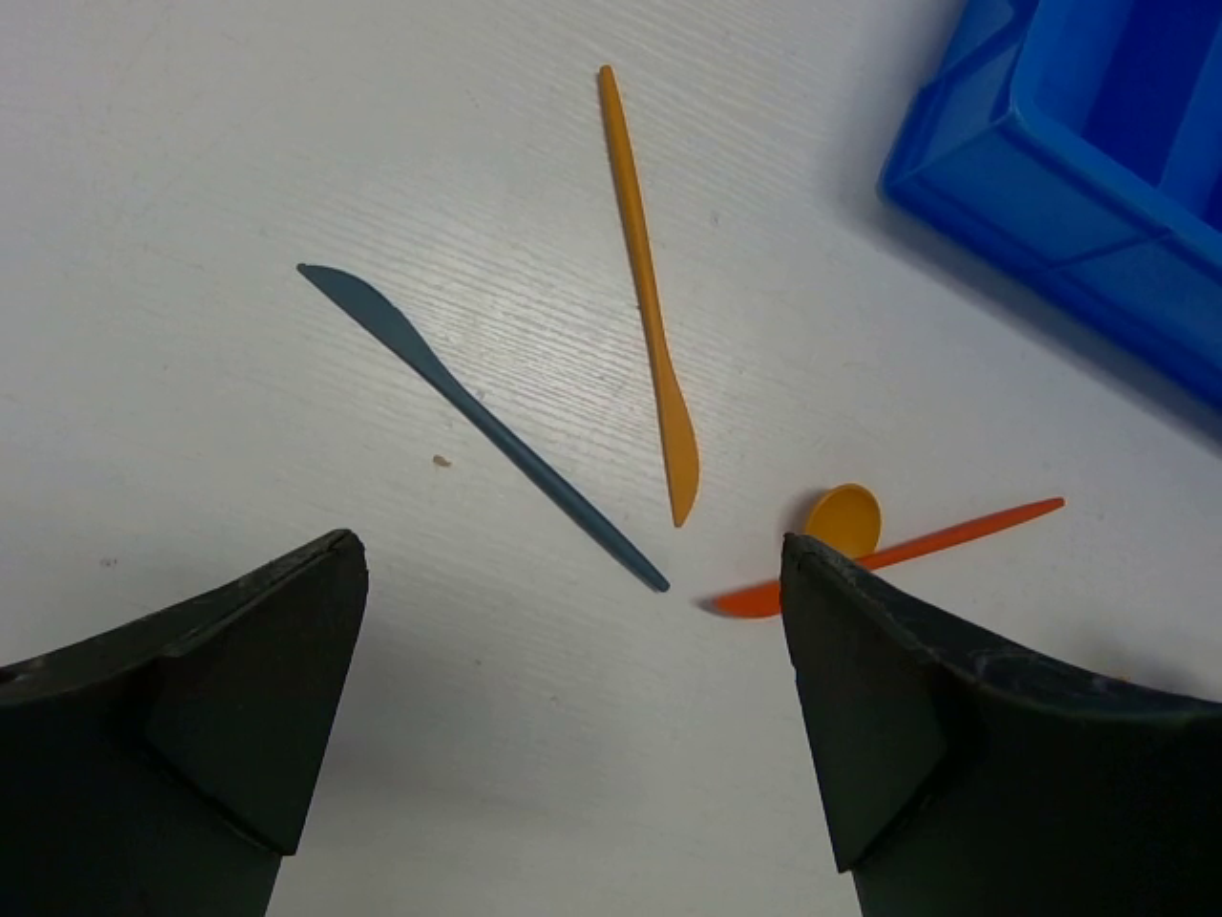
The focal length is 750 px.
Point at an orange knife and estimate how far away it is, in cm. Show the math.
Pixel: (650, 306)
Edges: (612, 68), (691, 513)
Apparent size = √((691 − 612)² + (513 − 68)²) = 452 px
Physical size ≈ 18.6 cm
Depth = focal length × physical size ÷ apparent size = 750 × 18.6 ÷ 452 = 30.9 cm
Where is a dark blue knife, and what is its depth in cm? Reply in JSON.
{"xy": [482, 419], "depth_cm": 29.2}
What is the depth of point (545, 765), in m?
0.30
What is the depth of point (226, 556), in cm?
27.1
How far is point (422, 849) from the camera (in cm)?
28.7
